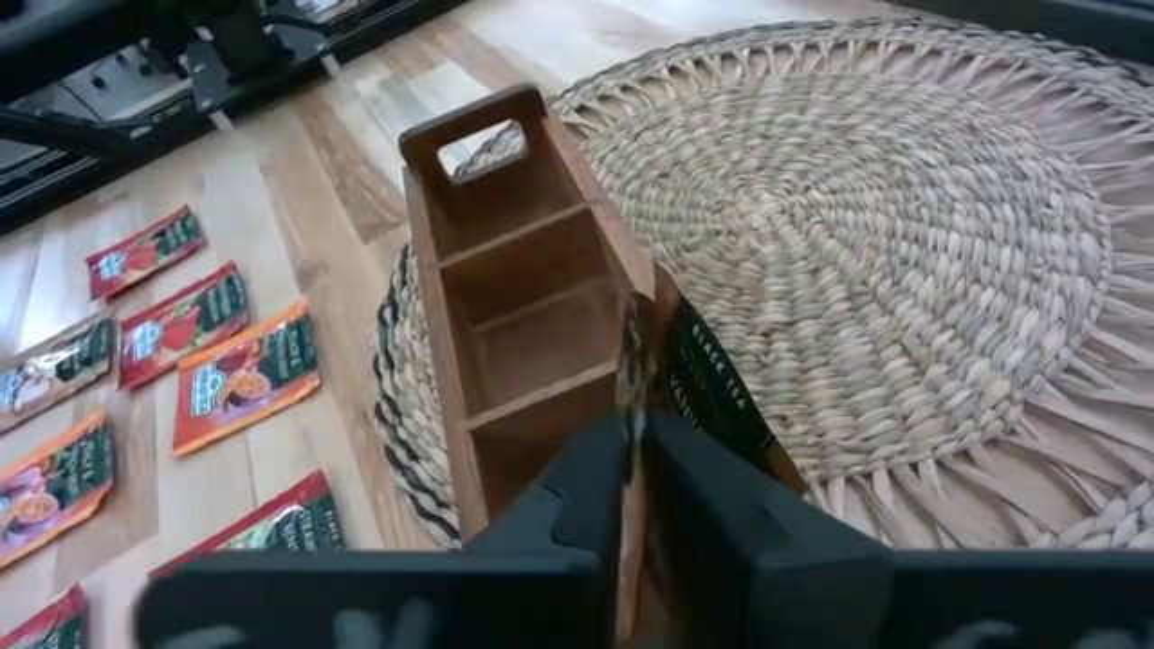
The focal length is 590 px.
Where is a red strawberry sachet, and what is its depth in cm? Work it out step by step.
Location: (202, 314)
Endpoints: (121, 359), (244, 291)
Size in pixels = √((244 − 121)² + (359 − 291)²) = 141 px
Actual size ≈ 7.5 cm
Distance from the camera = focal length × actual size ÷ size in pixels = 590 × 7.5 ÷ 141 = 31.4 cm
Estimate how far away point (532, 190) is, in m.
0.293
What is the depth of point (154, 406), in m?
0.299
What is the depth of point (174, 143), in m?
0.508
